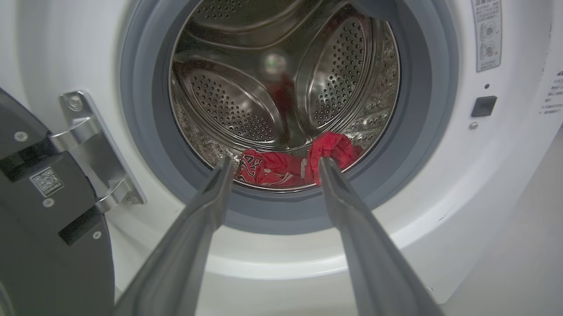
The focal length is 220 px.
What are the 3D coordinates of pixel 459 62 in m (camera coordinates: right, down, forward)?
(0.175, -0.088, 0.204)

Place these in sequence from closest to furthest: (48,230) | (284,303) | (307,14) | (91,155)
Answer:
(48,230) → (91,155) → (284,303) → (307,14)

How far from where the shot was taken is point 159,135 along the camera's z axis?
228 millimetres

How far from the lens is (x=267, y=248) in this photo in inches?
13.19

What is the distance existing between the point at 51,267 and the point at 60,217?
43mm

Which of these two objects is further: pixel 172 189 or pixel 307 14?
pixel 307 14

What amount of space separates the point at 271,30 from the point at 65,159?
485 millimetres

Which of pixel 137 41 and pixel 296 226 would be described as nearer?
pixel 137 41

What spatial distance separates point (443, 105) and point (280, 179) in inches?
12.39

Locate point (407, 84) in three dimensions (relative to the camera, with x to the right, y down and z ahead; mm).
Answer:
(154, -82, 258)

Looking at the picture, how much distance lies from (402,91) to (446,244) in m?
0.246

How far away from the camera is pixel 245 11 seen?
1.634 feet

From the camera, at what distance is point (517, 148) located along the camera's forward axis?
0.234 m

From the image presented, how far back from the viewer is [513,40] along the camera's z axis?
19.1cm

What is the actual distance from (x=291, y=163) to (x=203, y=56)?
349 millimetres

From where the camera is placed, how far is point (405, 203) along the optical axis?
0.300 metres

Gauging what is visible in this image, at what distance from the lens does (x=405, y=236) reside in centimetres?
31.8

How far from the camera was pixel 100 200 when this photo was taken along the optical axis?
8.66 inches

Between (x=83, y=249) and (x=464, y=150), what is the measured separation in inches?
16.78

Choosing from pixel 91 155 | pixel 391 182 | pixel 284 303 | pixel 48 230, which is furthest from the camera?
pixel 284 303

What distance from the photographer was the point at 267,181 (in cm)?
45.5

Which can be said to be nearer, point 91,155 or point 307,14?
point 91,155

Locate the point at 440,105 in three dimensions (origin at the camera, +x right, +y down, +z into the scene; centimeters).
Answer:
(16.7, -4.9, 22.2)
